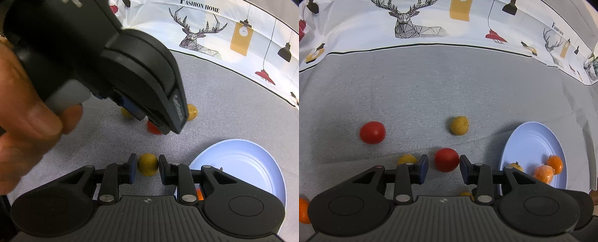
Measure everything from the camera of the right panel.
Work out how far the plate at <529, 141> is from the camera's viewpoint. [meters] 0.224m
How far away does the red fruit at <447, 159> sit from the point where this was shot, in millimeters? 148mm
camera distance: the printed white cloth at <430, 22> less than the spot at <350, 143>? No
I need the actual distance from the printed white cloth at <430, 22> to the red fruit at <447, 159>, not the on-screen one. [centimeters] 33.2cm
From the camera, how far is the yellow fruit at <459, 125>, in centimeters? 19.1cm
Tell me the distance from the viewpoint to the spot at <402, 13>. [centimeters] 26.2cm
